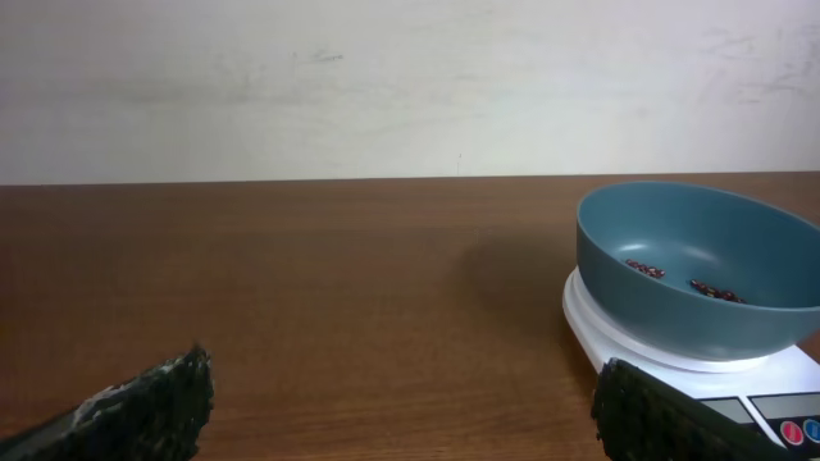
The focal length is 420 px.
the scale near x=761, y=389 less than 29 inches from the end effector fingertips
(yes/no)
yes
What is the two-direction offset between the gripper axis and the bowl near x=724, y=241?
10.4 inches right and 3.5 inches down
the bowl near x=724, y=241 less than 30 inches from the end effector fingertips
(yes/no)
yes
